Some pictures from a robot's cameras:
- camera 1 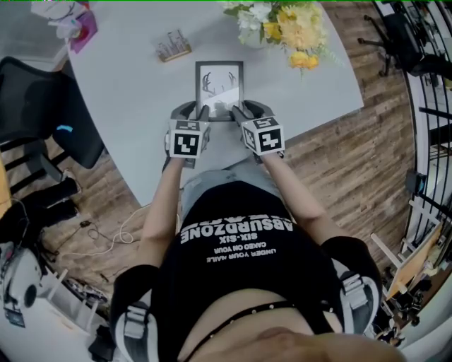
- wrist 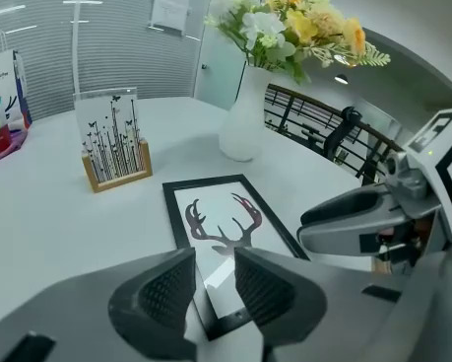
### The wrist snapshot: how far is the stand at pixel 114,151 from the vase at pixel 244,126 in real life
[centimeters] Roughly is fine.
24

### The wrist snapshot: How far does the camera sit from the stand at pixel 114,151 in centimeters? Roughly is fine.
19

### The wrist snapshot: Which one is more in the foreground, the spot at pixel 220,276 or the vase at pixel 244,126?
spot at pixel 220,276

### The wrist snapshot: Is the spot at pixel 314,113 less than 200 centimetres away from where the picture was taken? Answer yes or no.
No

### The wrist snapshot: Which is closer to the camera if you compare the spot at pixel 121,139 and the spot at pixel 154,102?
spot at pixel 121,139

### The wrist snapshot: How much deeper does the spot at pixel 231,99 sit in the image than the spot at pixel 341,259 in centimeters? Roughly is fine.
200

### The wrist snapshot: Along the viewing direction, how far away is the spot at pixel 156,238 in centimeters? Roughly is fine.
16

